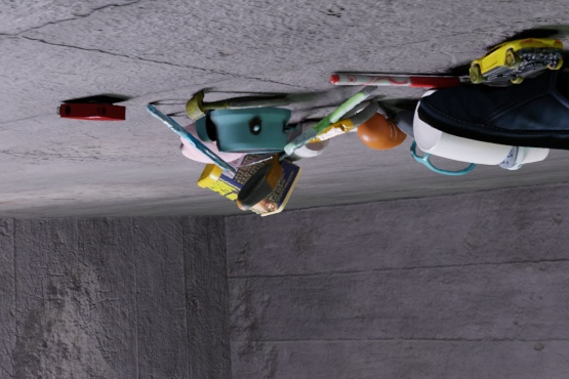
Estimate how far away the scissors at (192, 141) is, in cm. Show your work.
Edge pixels: (146, 105), (233, 173)
Actual size across the line of sight ≈ 12.2 cm
Size in the image = √((233 − 146)² + (173 − 105)²) = 110 px
Focal length ≈ 940 px
Depth = focal length × actual size ÷ size in the image = 940 × 12.2 ÷ 110 = 104.3 cm
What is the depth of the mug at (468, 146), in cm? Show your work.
Edge pixels: (412, 122), (504, 159)
Actual size across the line of sight ≈ 10.8 cm
Size in the image = √((504 − 412)² + (159 − 122)²) = 99 px
Depth = focal length × actual size ÷ size in the image = 940 × 10.8 ÷ 99 = 102.5 cm
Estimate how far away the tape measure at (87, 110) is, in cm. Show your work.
Edge pixels: (57, 110), (125, 112)
Actual size across the line of sight ≈ 6.9 cm
Size in the image = √((125 − 57)² + (112 − 110)²) = 68 px
Depth = focal length × actual size ÷ size in the image = 940 × 6.9 ÷ 68 = 95.4 cm
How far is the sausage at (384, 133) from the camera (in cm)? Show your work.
Edge pixels: (366, 120), (394, 148)
Actual size across the line of sight ≈ 4.8 cm
Size in the image = √((394 − 366)² + (148 − 120)²) = 40 px
Depth = focal length × actual size ÷ size in the image = 940 × 4.8 ÷ 40 = 112.8 cm
